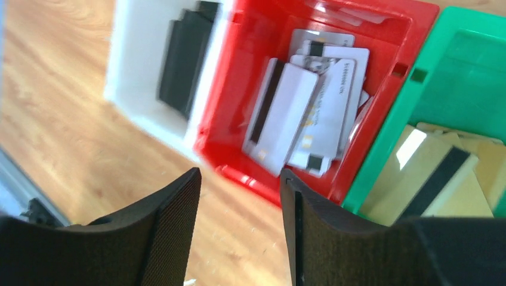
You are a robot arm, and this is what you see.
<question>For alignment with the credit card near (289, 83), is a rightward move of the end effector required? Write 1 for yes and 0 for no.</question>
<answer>1</answer>
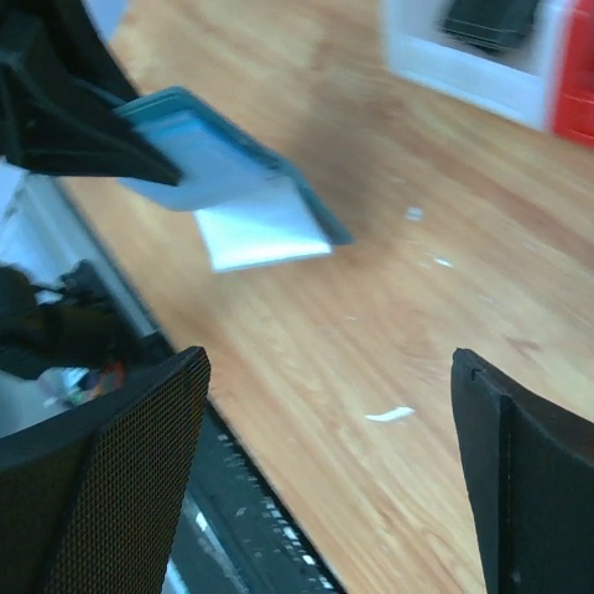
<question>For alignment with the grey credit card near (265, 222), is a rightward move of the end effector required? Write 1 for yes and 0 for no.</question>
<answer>0</answer>
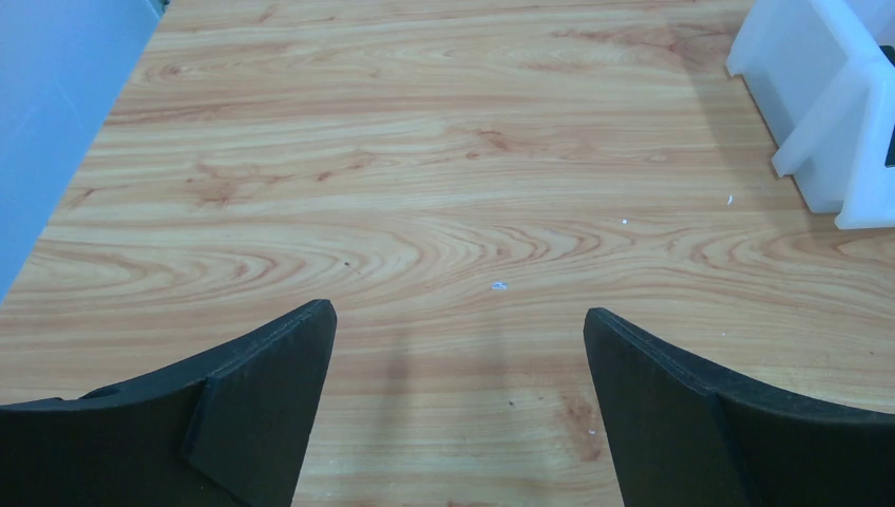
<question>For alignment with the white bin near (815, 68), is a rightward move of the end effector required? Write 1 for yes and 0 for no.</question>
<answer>1</answer>
